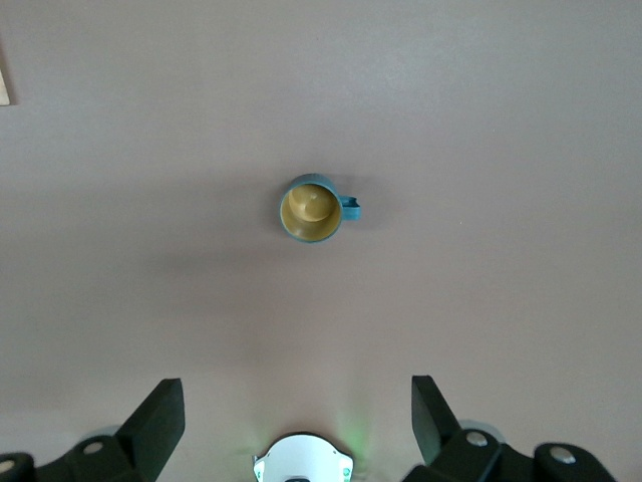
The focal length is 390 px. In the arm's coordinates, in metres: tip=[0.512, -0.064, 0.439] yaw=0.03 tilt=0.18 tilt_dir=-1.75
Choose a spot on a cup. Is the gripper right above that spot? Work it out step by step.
Cup: pixel (313, 211)
Going straight down, the gripper lands at: (323, 197)
Error right in the image ≈ -0.016 m
Error up in the image ≈ -0.021 m
Image right, in the arm's axes = (cos(yaw), sin(yaw)) = (cos(0.03), sin(0.03)) = (1.000, 0.030)
Image up, in the arm's axes = (-sin(yaw), cos(yaw)) = (-0.030, 1.000)
Move = error right * image right + error up * image up = -0.016 * (1.000, 0.030) + (-0.021) * (-0.030, 1.000) = (-0.015, -0.021) m
New position = tip + move = (0.512, -0.064) + (-0.015, -0.021) = (0.497, -0.085) m
Distance to move = sqrt((-0.015)^2 + (-0.021)^2) = 0.026 m
Lined up (within 0.02 m)? 0.026 >= 0.02, so no
